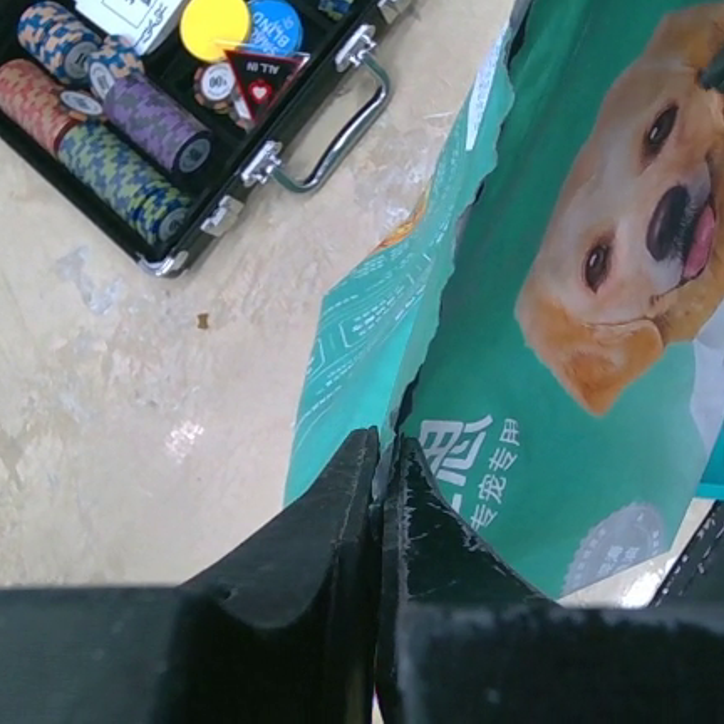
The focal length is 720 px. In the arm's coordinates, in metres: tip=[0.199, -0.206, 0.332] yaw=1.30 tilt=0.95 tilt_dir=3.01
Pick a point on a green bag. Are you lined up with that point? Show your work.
Green bag: at (552, 297)
Going straight down, the gripper lands at: (502, 415)
Offset right in the image ≈ 0.034 m
Offset up in the image ≈ 0.037 m
Image right, in the arm's axes = (cos(yaw), sin(yaw)) = (cos(1.30), sin(1.30)) = (0.267, 0.964)
Image up, in the arm's axes = (-sin(yaw), cos(yaw)) = (-0.964, 0.267)
Move = offset right · image right + offset up · image up = 0.034 · (0.267, 0.964) + 0.037 · (-0.964, 0.267) = (-0.027, 0.043) m
Goal = tip + move = (0.199, -0.206) + (-0.027, 0.043) = (0.172, -0.163) m
Length of the move = √((-0.027)² + 0.043²) = 0.051 m
Lined up (within 0.02 m)? 0.051 ≥ 0.02, so no
